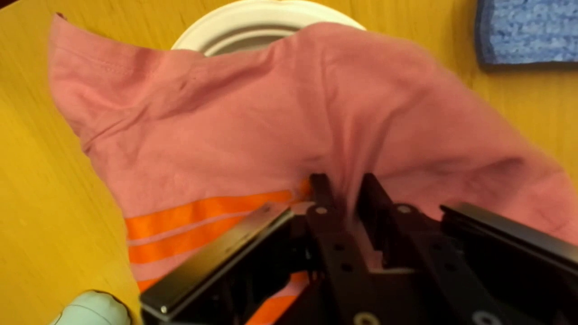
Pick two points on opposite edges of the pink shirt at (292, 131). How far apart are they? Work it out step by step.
Real size ≈ 22.5 cm
Endpoints: (86, 153), (495, 111)
Size in pixels = √((495 − 86)² + (153 − 111)²) = 411 px
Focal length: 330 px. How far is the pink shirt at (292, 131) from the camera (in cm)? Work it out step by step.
Distance from the camera = focal length × real size ÷ size in pixels = 330 × 22.5 ÷ 411 = 18.1 cm
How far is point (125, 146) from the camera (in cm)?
19.7
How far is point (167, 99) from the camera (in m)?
0.189
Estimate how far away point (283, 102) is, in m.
0.174
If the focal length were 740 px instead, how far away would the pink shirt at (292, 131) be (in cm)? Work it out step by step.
Distance from the camera = focal length × real size ÷ size in pixels = 740 × 22.5 ÷ 411 = 40.5 cm
